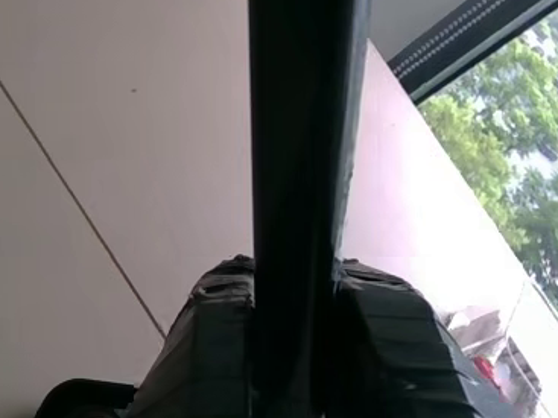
For point (x=339, y=216) versus point (x=46, y=34), the deeper object is point (x=46, y=34).
Relative to the camera, point (x=58, y=52) sits at a depth of 27.6 centimeters.
From the lens, point (x=443, y=268) is about 46.0 centimeters away.
The distance from the camera to point (x=11, y=98) is 24.2 centimeters.
